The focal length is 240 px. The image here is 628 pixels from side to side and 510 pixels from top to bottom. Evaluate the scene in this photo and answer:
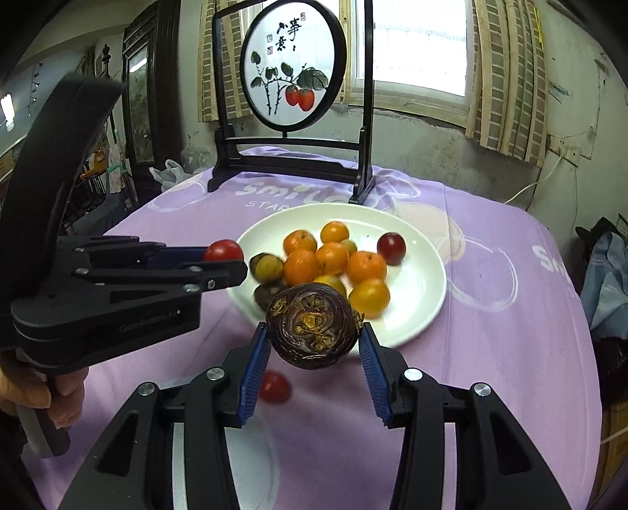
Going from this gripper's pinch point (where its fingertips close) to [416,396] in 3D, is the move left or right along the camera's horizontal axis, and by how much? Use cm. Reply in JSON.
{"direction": "right", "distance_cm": 3.0}

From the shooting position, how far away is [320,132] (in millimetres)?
1005

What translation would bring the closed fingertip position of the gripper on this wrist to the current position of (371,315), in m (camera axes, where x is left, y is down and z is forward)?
(-0.054, 0.011, 0.102)

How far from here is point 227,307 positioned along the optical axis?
0.848ft

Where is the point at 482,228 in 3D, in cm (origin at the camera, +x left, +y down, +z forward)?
(-29.7, -6.8, 35.2)

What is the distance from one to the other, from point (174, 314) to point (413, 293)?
248 mm

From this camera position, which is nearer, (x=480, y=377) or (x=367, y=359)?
(x=367, y=359)

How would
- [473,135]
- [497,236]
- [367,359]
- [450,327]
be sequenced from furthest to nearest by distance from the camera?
1. [473,135]
2. [497,236]
3. [450,327]
4. [367,359]

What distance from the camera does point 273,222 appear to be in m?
0.343

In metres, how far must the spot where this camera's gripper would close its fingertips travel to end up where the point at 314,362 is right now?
0.028

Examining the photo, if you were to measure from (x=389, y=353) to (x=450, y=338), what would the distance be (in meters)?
0.172

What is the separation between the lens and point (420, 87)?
0.700 m

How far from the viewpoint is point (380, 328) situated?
228 millimetres

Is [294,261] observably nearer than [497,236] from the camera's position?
Yes

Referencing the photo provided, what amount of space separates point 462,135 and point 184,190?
100.5cm

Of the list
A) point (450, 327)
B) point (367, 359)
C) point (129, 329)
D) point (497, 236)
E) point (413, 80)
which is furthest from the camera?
point (413, 80)

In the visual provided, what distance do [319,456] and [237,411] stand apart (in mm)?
138

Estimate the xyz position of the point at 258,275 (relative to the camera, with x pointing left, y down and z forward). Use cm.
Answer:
(5.8, 0.8, 24.5)

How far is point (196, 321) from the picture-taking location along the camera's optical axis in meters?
0.087

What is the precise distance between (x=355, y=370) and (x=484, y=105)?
32.83 inches

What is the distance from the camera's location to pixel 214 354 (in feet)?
0.705

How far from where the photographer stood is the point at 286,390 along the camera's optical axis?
0.180 m

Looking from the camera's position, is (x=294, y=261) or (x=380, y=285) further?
(x=294, y=261)

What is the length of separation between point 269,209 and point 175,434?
36.1 centimetres

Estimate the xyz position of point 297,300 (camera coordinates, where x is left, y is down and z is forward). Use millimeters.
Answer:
(9, 16, 115)

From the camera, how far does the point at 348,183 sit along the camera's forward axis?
452 millimetres

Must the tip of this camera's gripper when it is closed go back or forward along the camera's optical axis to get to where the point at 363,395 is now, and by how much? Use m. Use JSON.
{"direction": "forward", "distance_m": 0.057}
